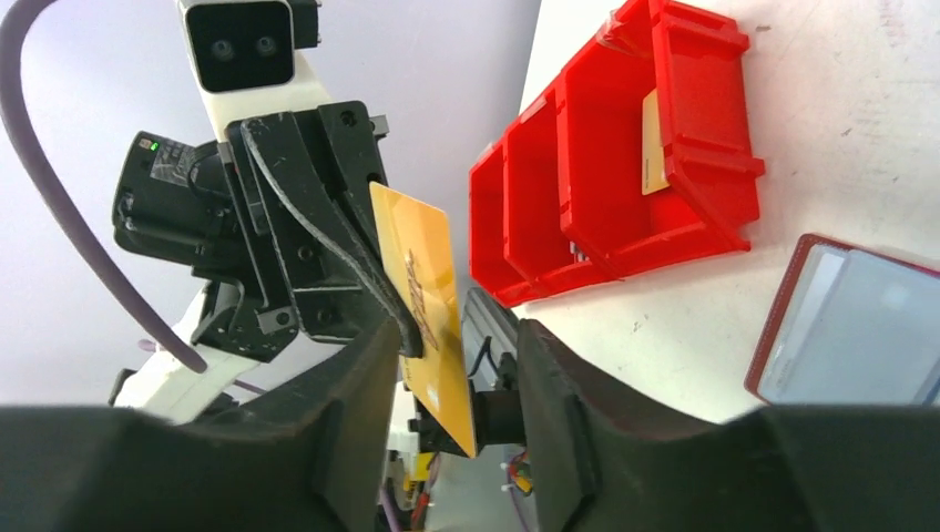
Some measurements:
what's the forward distance to the bright-red plastic tray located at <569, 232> from the fingertips along the approach axis
I need it in millimeters. 185
State the distance between the gripper fingertips and the gold credit card located at <409, 221>. I need it in millimeters. 35
Should the end effector go left or right so it's aligned with the bright-red plastic tray? right
